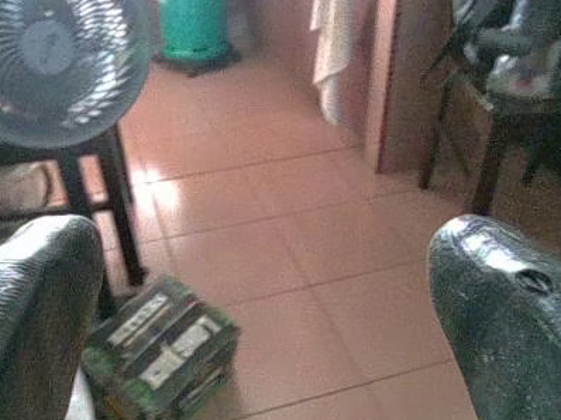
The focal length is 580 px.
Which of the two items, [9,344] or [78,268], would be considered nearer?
[9,344]

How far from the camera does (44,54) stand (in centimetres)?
60.6

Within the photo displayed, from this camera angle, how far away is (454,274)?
0.094 meters

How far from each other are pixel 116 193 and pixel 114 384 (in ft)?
1.176

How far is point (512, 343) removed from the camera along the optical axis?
0.077 metres

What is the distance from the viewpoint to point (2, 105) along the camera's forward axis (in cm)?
60.6

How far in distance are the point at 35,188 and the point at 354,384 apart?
73.9 centimetres

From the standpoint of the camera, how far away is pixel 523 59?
103.2cm

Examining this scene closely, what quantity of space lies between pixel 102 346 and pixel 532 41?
882mm

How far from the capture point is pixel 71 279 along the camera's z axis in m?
0.082

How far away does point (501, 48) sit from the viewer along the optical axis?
1.028 meters

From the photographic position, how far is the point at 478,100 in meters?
1.071

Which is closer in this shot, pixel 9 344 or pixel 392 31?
pixel 9 344

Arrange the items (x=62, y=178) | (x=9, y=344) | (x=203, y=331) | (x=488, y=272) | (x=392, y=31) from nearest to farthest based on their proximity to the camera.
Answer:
(x=9, y=344) → (x=488, y=272) → (x=62, y=178) → (x=203, y=331) → (x=392, y=31)

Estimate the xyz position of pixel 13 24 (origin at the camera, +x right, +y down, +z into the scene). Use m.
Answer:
(-0.282, -0.197, 0.587)

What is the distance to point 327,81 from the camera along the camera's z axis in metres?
1.593

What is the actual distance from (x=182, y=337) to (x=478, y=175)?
2.013 ft

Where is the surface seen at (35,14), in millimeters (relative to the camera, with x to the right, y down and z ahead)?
(-260, -209, 593)

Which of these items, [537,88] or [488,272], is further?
[537,88]

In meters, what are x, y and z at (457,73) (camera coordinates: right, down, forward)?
(0.350, -0.271, 1.175)

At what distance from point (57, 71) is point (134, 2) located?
4.57 inches

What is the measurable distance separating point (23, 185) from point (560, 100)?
1.012 m

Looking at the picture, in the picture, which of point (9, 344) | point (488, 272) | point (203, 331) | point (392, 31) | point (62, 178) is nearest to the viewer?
point (9, 344)
